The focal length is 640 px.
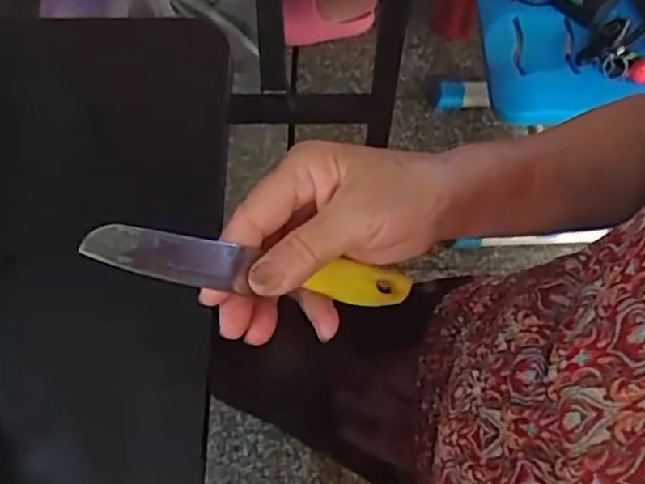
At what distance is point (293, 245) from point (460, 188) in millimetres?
95

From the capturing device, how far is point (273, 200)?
308 millimetres

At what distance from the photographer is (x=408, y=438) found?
1.671ft

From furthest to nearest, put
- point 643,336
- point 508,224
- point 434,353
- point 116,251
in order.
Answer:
1. point 434,353
2. point 508,224
3. point 643,336
4. point 116,251

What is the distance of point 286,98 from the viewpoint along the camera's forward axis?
0.72 m

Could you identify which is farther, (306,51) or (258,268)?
(306,51)

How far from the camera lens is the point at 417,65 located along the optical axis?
1.33m

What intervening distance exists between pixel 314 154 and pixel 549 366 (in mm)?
173

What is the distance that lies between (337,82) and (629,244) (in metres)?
1.06

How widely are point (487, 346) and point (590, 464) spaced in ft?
0.41

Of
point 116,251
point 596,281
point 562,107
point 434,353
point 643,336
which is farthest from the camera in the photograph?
point 562,107

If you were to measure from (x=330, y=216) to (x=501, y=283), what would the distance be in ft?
0.87

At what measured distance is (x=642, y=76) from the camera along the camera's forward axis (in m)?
0.78

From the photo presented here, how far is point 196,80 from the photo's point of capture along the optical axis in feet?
1.40

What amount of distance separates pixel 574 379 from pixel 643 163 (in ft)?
0.51

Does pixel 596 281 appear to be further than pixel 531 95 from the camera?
No

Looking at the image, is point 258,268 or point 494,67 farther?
point 494,67

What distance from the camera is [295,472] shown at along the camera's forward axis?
101.2 centimetres

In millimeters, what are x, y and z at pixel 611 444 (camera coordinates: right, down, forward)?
(132, 93, 292)

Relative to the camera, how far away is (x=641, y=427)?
11.08 inches

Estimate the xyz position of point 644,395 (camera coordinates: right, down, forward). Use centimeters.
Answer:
(14.4, 6.8, 28.4)

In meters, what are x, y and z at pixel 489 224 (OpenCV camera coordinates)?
(0.096, -0.010, 0.369)

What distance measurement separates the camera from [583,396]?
311mm
